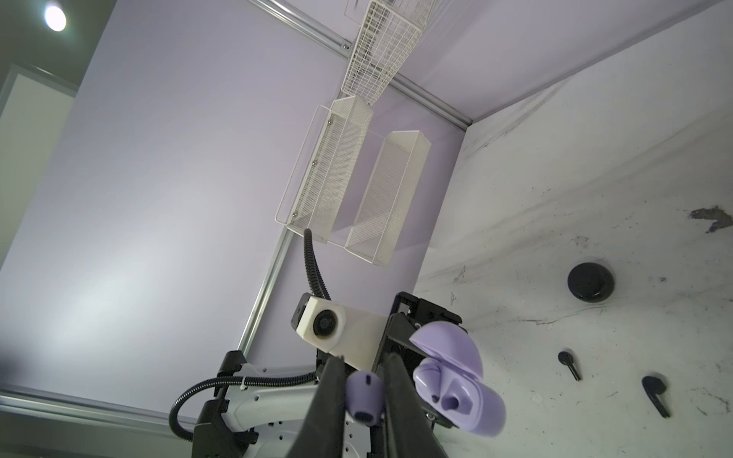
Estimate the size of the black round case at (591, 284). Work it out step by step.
Physical span ≈ 4.9 cm
Edge pixels: (591, 262), (591, 302)
Span in pixels = 302 − 262 = 40 px
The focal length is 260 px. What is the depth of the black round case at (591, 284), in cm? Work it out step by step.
Distance = focal length × physical span / span in pixels = 260 × 4.9 / 40 = 31.9 cm
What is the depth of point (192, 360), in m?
0.65
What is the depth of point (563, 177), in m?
0.44
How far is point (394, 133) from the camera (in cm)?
68.7
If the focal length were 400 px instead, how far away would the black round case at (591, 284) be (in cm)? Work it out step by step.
Distance = focal length × physical span / span in pixels = 400 × 4.9 / 40 = 49.0 cm
